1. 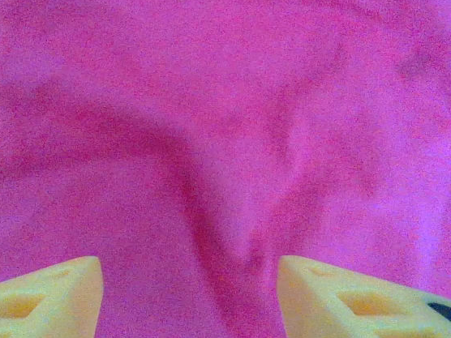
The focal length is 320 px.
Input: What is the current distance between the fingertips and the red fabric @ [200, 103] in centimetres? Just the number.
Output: 7.5
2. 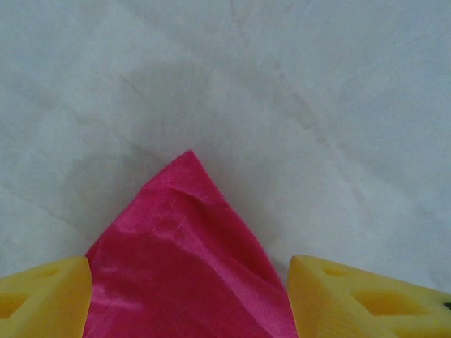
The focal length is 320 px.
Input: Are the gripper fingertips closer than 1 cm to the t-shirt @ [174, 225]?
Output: No
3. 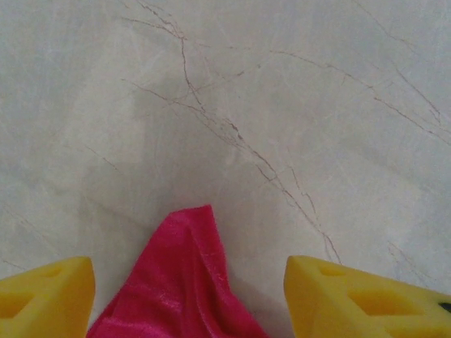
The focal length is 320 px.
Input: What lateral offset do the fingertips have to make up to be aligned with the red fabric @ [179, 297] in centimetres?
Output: left 0.3
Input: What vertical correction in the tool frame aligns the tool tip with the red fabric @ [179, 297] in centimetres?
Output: down 2.6
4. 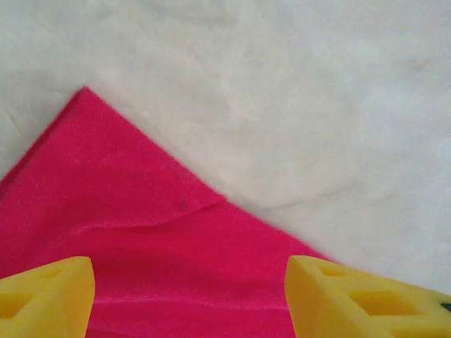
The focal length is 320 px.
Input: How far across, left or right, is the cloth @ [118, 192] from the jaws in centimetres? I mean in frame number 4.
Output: left 4.1
